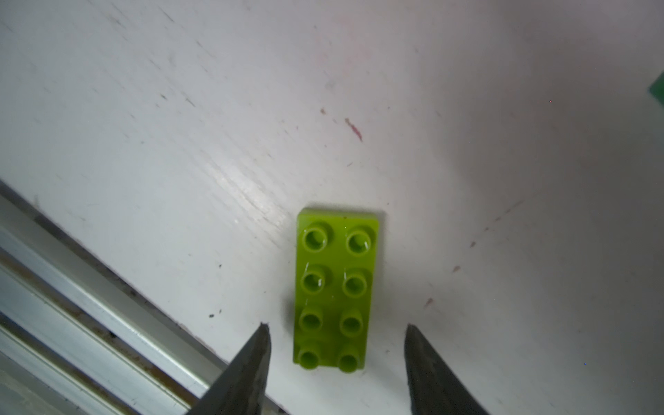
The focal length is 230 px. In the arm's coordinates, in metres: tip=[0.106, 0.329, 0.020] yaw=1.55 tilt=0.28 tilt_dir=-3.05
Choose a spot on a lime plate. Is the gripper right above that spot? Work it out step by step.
Lime plate: pixel (335, 287)
Spot straight below the gripper: (334, 332)
Gap right in the image ~ 0.001 m
Gap up in the image ~ 0.020 m
Image right, in the arm's axes = (cos(yaw), sin(yaw)) = (cos(1.55), sin(1.55)) = (0.021, 1.000)
Image up, in the arm's axes = (-sin(yaw), cos(yaw)) = (-1.000, 0.021)
Move = gap right * image right + gap up * image up = 0.001 * (0.021, 1.000) + 0.020 * (-1.000, 0.021) = (-0.020, 0.001) m
Target = tip + move = (0.106, 0.329) + (-0.020, 0.001) = (0.086, 0.330) m
Length of the move = sqrt((-0.020)**2 + 0.001**2) = 0.02002 m
Lined up (within 0.02 m)? 0.02002 >= 0.02, so no
